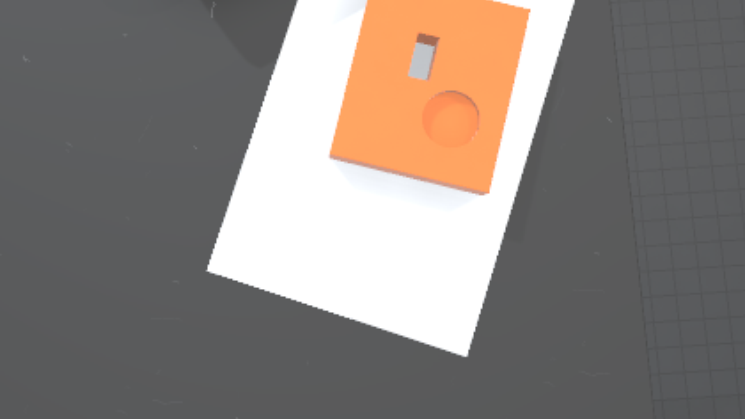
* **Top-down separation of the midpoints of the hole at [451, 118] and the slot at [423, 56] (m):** 0.05
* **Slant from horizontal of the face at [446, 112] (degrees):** 0
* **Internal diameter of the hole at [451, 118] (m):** 0.04
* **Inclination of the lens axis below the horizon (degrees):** 84
